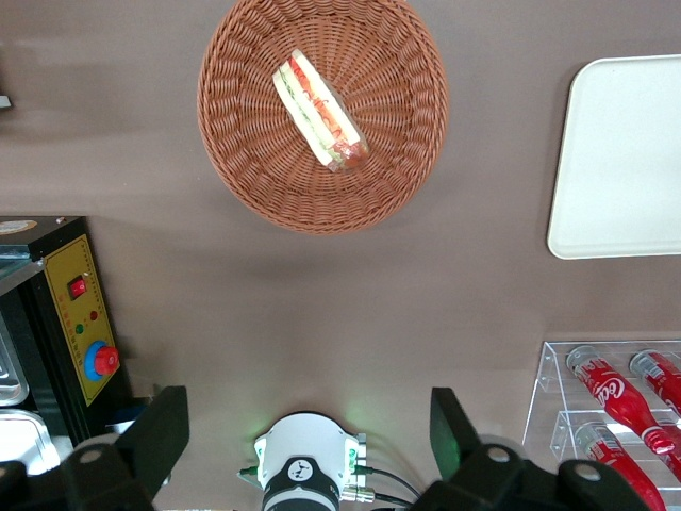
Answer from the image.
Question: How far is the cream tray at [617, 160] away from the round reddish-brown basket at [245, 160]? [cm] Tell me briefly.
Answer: Roughly 49.7 cm in a straight line.

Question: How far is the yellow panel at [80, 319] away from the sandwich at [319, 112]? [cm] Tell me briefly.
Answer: Roughly 43.8 cm in a straight line.

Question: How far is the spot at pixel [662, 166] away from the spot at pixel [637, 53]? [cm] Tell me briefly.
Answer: Roughly 15.4 cm in a straight line.

